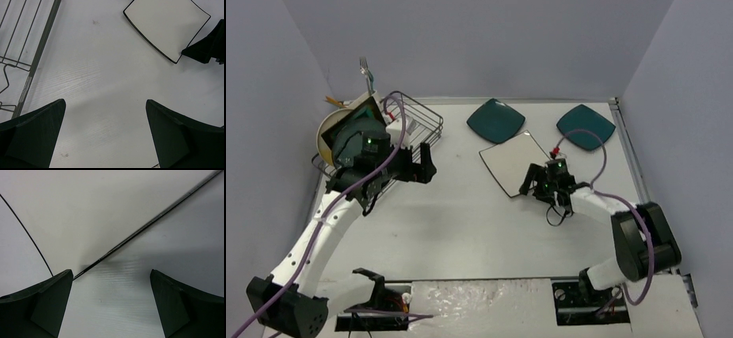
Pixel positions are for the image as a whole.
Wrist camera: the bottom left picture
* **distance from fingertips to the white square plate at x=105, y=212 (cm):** 6.7
